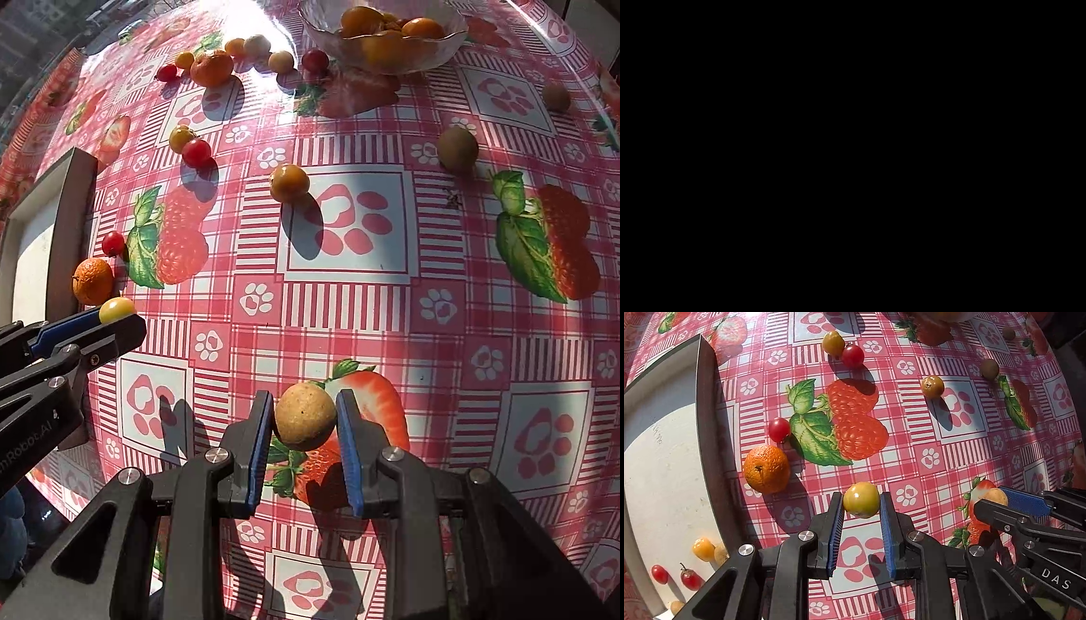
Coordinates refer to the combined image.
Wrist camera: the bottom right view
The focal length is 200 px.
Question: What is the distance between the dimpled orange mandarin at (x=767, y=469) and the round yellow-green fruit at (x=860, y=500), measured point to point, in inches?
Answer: 2.6

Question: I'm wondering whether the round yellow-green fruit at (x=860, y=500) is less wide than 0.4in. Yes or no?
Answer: No.

